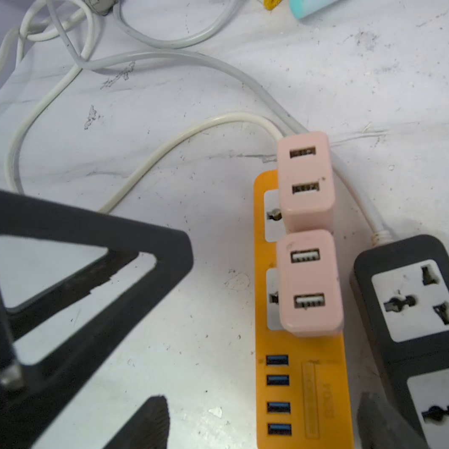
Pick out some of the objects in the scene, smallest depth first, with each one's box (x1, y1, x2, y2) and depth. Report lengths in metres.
1. pink USB charger: [276, 229, 344, 337]; 0.118 m
2. pink USB charger: [277, 132, 336, 233]; 0.130 m
3. white cable: [99, 112, 283, 213]; 0.234 m
4. white cable: [113, 0, 245, 49]; 0.290 m
5. white cable: [4, 0, 97, 193]; 0.313 m

